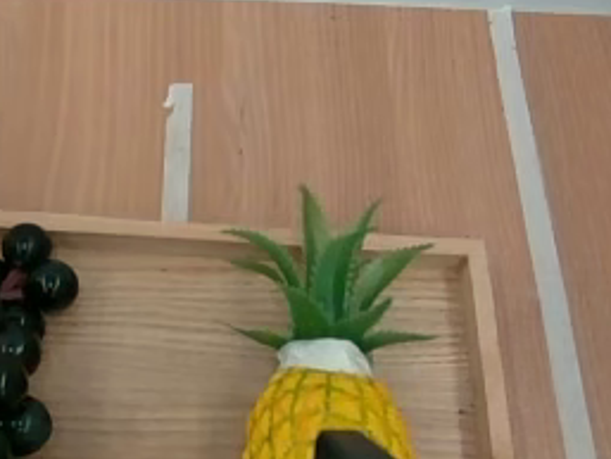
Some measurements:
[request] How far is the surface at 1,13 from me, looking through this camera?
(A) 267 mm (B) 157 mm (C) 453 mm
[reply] C
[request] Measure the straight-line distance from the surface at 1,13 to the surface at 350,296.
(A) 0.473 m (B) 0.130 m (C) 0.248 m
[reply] C
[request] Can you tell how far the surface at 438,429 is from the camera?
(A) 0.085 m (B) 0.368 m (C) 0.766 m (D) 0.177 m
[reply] B
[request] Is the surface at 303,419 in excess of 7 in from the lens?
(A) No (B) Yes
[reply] B
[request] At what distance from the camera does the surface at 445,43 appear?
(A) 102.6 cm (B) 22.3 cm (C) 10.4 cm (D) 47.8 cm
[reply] D
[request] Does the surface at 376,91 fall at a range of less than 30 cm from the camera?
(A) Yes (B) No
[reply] B
